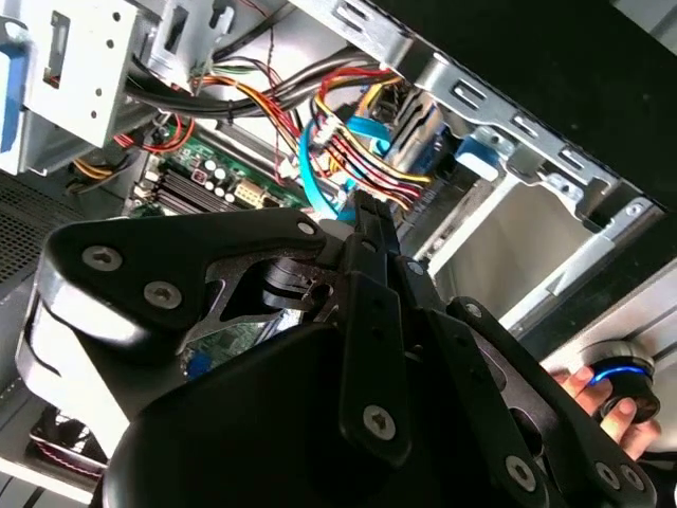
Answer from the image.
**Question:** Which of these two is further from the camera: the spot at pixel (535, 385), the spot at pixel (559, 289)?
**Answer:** the spot at pixel (559, 289)

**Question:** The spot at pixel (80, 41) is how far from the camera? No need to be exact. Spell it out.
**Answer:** sixteen centimetres

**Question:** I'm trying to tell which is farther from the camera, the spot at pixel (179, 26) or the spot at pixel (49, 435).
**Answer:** the spot at pixel (49, 435)

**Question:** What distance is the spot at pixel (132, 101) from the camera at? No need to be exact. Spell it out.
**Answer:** twenty-eight centimetres

